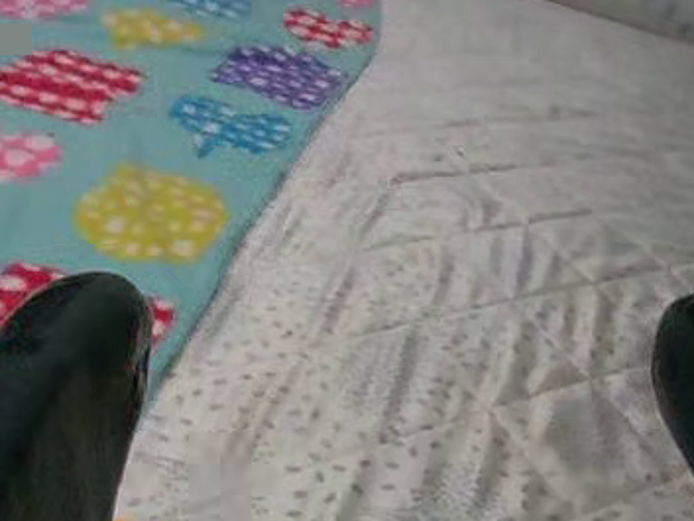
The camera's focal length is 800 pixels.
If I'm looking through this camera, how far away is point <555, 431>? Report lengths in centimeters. 57.1 cm.
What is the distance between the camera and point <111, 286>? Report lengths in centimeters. 9.5 cm.
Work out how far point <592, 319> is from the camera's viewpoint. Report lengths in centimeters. 68.4 cm.
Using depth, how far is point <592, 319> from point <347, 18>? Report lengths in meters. 0.609 m.
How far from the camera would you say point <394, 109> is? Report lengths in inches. 36.6 in.
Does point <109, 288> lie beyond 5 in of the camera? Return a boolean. False
